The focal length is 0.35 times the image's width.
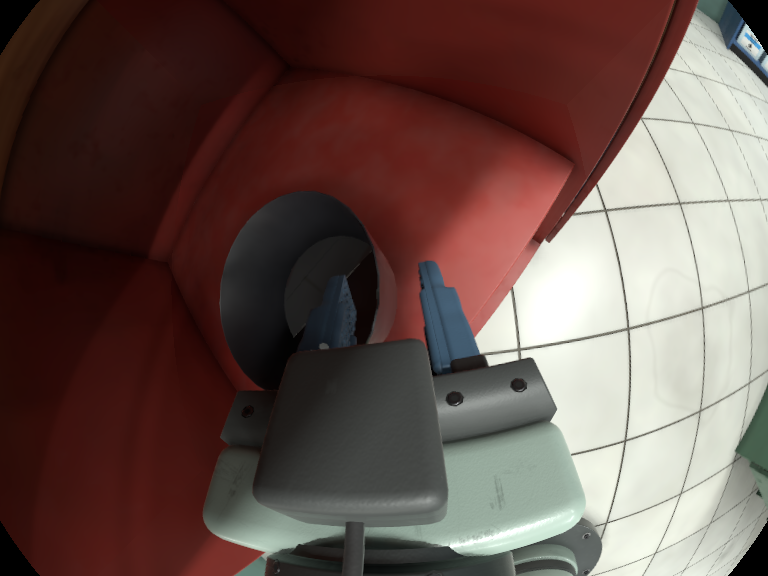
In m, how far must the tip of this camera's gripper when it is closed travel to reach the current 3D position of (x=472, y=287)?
0.122

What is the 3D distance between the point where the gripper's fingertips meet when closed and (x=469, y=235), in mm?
136

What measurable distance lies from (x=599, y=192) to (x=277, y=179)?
2.468ft

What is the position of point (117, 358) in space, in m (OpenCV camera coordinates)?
(-0.340, 0.090, 0.217)

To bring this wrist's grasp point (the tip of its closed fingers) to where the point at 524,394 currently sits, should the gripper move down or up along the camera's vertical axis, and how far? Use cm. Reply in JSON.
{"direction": "down", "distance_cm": 2.7}

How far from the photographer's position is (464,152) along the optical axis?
0.861 feet

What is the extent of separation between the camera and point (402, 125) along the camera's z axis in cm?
29.3

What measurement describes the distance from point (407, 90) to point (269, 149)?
23.5cm

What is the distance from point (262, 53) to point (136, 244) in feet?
1.476

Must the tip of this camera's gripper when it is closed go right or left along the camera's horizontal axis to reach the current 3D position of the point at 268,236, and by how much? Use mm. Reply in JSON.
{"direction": "left", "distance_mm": 124}

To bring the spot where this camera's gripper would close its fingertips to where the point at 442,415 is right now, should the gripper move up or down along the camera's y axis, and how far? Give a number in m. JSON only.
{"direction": "down", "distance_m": 0.031}

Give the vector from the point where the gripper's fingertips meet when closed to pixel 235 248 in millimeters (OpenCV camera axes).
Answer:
(-154, -41, 91)

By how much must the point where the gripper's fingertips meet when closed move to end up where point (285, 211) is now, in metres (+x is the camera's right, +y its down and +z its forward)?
(-0.098, -0.076, 0.090)

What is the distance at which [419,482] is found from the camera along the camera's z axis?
30 mm

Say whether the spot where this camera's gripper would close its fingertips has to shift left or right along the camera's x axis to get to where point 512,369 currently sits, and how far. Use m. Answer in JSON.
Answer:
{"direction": "right", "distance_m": 0.035}

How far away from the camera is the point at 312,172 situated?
333 mm

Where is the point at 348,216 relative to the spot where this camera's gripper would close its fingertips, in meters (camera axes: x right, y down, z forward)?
(-0.031, -0.061, 0.067)

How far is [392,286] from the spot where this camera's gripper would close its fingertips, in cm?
8.3

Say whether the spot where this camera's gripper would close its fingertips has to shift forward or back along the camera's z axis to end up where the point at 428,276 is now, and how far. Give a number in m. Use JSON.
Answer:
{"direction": "back", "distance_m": 0.025}

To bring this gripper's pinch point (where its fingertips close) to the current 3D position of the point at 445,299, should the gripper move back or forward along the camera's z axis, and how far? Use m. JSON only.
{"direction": "back", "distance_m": 0.044}
